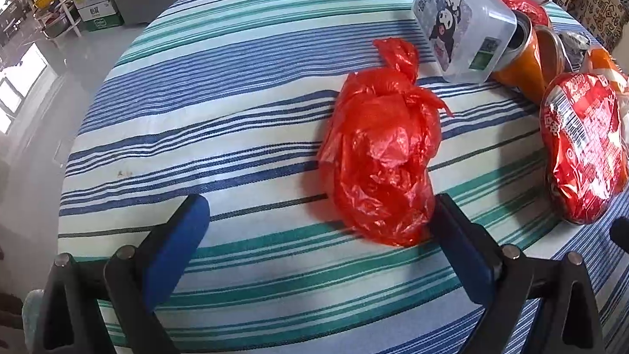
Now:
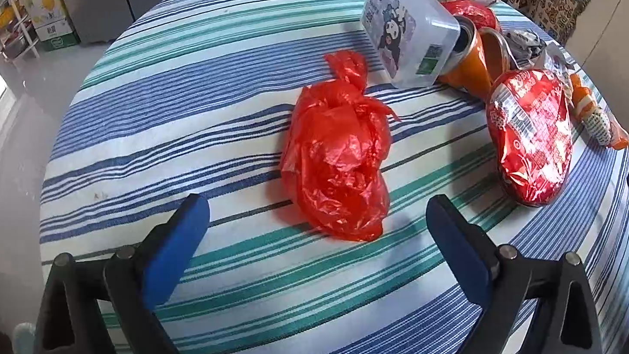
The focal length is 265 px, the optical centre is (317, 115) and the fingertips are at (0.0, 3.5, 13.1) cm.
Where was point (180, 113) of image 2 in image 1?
[217, 93]
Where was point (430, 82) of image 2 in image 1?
[482, 79]
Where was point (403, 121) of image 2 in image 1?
[453, 118]
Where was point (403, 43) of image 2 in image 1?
[457, 34]
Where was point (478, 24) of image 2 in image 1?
[532, 21]
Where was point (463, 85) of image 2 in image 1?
[515, 84]
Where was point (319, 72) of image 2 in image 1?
[366, 59]
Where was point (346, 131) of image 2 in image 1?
[394, 123]
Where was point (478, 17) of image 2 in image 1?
[532, 15]
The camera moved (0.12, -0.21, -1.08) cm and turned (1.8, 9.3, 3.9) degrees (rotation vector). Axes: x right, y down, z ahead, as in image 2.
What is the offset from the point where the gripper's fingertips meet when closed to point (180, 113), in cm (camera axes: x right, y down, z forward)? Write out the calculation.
Match in image 1: (217, 93)
Lens distortion: too large to triangulate
Estimated depth ≈ 14.5 cm
Right of the camera ≈ -8.3 cm
Down from the camera ≈ -0.1 cm
Offset = (right, down, depth) - fingertips = (-8.3, -0.1, 14.5) - (0.0, 3.5, 13.1) = (-8.3, -3.6, 1.4) cm
Would the fingertips close on that exact spot? no
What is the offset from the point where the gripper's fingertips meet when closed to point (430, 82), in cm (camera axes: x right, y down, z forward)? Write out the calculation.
Match in image 1: (482, 79)
Lens distortion: too large to triangulate
Estimated depth ≈ 17.4 cm
Right of the camera ≈ 7.9 cm
Down from the camera ≈ -2.3 cm
Offset = (right, down, depth) - fingertips = (7.9, -2.3, 17.4) - (0.0, 3.5, 13.1) = (7.9, -5.8, 4.3) cm
Would the fingertips close on that exact spot? no
